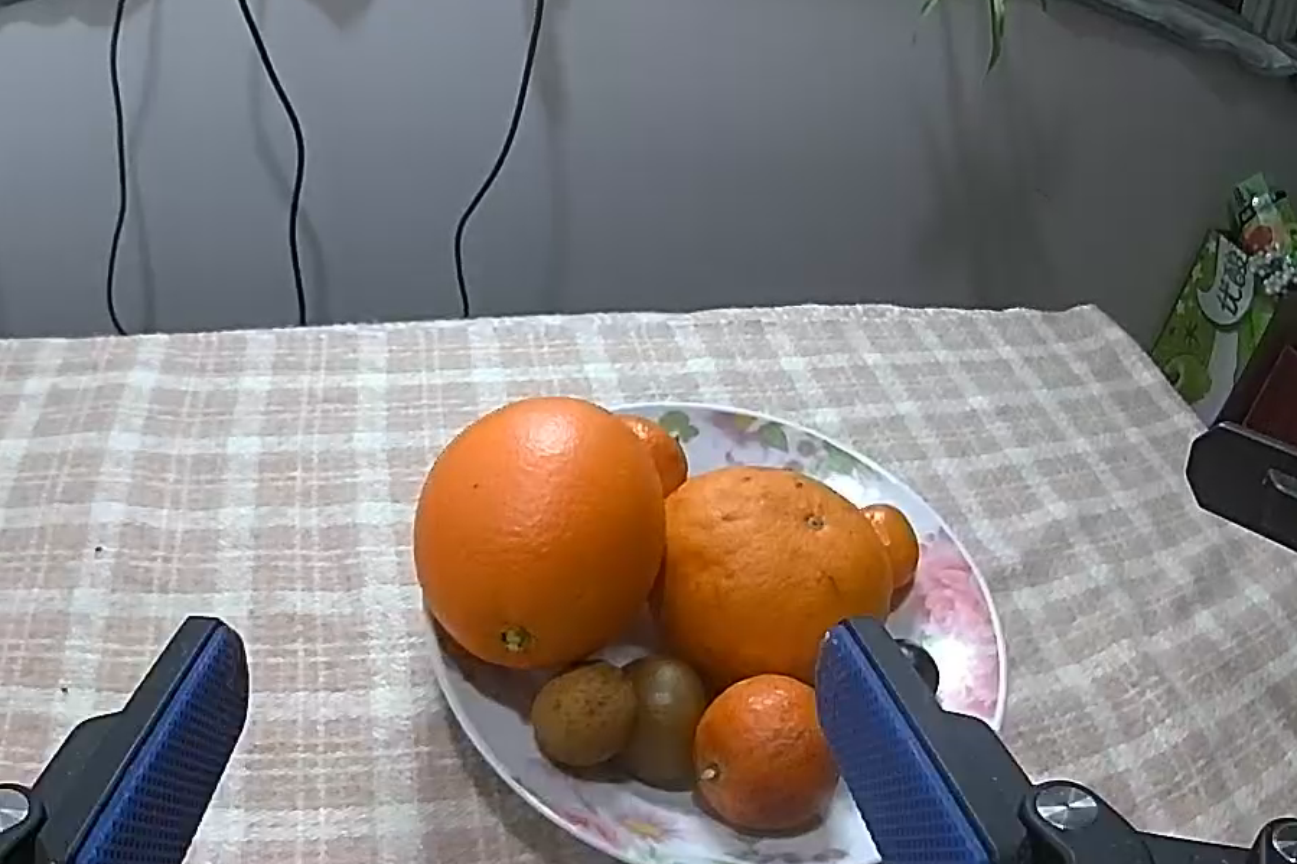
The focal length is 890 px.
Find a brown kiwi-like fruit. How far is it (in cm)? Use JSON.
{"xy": [674, 698], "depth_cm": 21.7}
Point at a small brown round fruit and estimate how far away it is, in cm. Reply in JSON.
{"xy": [586, 711], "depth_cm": 20.5}
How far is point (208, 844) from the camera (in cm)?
20.2
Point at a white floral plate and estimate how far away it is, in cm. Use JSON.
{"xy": [658, 830], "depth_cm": 19.8}
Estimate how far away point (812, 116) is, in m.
0.574
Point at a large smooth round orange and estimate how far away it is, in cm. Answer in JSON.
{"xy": [537, 517], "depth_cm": 20.6}
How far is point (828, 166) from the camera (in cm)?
60.2
